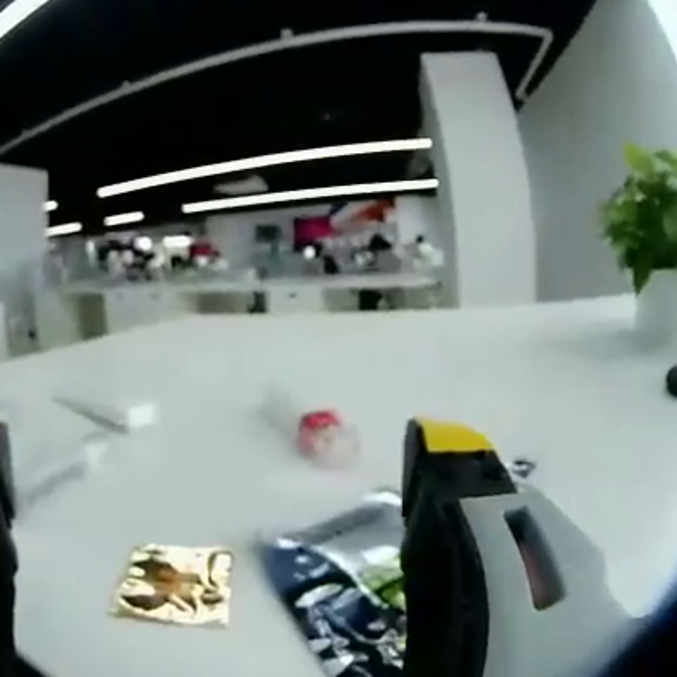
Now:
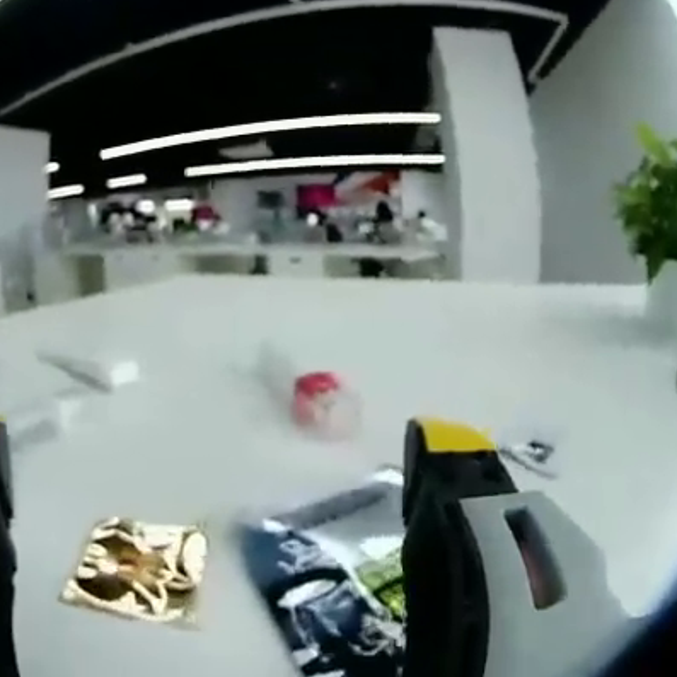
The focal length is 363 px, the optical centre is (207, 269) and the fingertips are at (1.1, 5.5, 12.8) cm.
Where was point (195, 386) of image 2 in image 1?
[208, 426]
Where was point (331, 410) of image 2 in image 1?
[333, 443]
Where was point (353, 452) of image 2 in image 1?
[354, 479]
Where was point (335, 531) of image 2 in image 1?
[340, 544]
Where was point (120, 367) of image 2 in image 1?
[136, 409]
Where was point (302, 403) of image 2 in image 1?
[307, 438]
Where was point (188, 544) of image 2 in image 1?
[215, 562]
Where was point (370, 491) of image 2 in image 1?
[370, 510]
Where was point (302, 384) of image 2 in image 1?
[307, 420]
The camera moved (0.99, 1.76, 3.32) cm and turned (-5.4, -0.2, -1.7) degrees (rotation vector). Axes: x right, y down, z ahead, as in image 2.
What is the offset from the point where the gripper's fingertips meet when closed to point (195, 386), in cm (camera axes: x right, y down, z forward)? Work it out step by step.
In image 1: (208, 426)
Lens distortion: small
Without the rotation = (208, 426) rotated by (5.4, 0.2, 1.7) degrees = (205, 387)
Disparity in x = 205 - 195 = 10 px
Pixels from centre = 205 - 207 = -2 px
Depth = (focal length * move right - pixels from centre * move ahead) / disparity = (363 * 0.99 - (-2) * 3.32) / 10 = (359.37 - (-6.64)) / 10 = 366.01 / 10 = 36.6 cm
Right of the camera ≈ -1.3 cm
Down from the camera ≈ 12.3 cm
Offset = (right, down, depth) - fingertips = (-1.3, 12.3, 36.6) - (1.1, 5.5, 12.8) = (-2.4, 6.8, 23.8) cm
Between the fingers? no
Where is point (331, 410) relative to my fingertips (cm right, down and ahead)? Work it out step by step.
In image 1: (333, 443)
Lens distortion: too large to triangulate
Depth by eye ≈ 24.9 cm
Right of the camera ≈ 9.4 cm
Down from the camera ≈ 10.7 cm
Offset = (right, down, depth) - fingertips = (9.4, 10.7, 24.9) - (1.1, 5.5, 12.8) = (8.3, 5.2, 12.1) cm
Between the fingers? no
